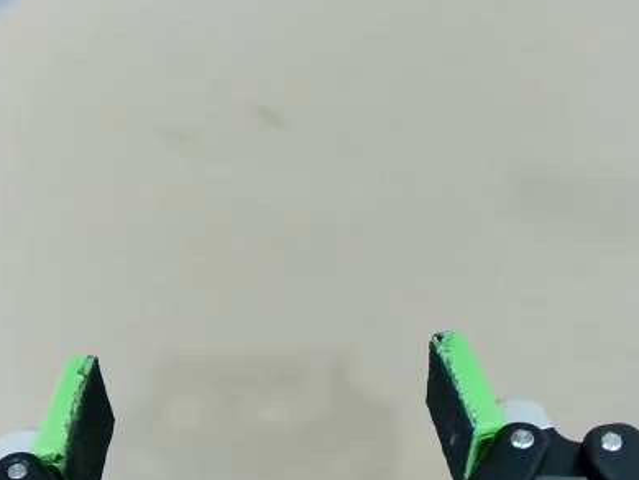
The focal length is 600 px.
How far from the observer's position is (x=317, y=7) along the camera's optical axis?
1.153ft

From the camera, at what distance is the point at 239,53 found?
0.352 metres

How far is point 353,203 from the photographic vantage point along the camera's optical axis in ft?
1.097

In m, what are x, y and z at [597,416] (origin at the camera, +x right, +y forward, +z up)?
(0.158, 0.306, -0.102)

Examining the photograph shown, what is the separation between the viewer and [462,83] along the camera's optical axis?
33.9 centimetres

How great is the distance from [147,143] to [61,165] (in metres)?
0.060

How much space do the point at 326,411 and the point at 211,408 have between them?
0.064 m

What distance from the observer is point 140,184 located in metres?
0.346

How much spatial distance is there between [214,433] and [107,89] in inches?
8.74

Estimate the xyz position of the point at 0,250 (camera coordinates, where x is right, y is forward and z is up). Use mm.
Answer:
(-205, 348, -10)

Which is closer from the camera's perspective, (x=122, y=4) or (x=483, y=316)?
(x=483, y=316)

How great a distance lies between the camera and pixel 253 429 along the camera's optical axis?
1.052 feet

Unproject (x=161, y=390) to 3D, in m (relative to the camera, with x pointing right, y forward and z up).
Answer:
(-0.089, 0.327, -0.087)

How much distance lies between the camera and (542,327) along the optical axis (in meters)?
0.316

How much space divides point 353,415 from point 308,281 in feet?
0.256

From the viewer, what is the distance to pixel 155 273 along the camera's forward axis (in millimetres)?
338

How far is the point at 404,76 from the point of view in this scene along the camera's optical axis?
1.121 feet

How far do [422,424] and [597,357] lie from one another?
4.18 inches

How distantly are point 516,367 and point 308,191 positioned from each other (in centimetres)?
15.4
